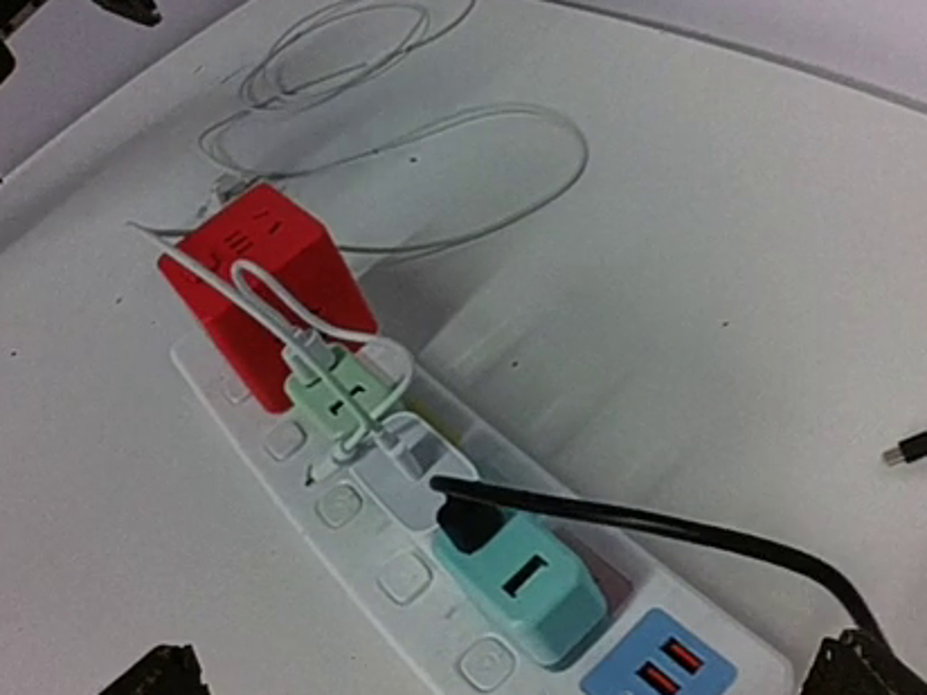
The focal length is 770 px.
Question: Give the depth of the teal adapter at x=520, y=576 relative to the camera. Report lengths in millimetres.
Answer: 189 millimetres

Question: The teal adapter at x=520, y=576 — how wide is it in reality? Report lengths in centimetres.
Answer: 2.7 centimetres

